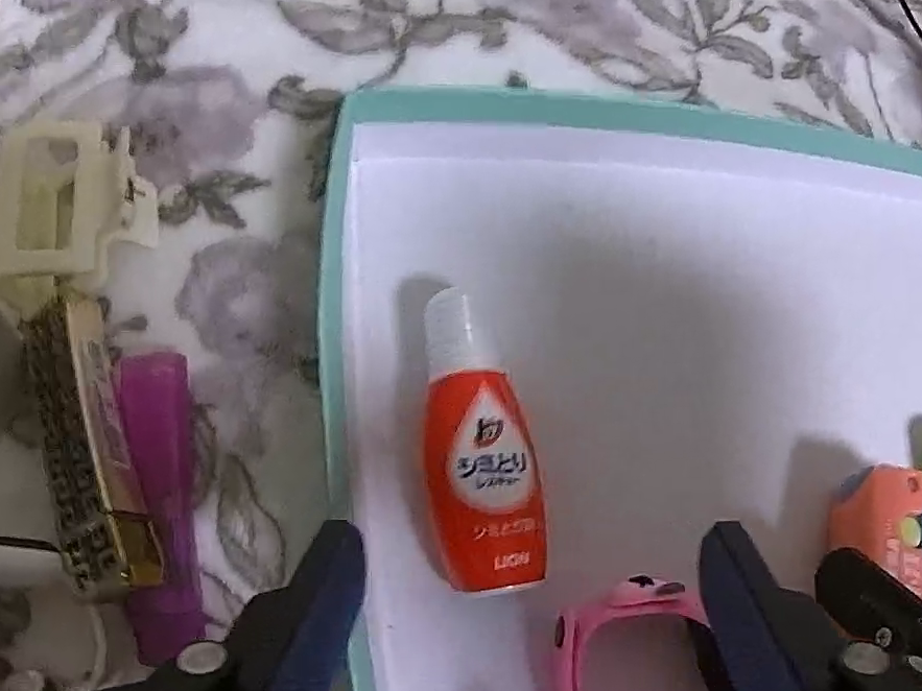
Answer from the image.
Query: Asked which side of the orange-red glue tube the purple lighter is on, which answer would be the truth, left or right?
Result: Left
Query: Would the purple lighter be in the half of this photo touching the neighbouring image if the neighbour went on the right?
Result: No
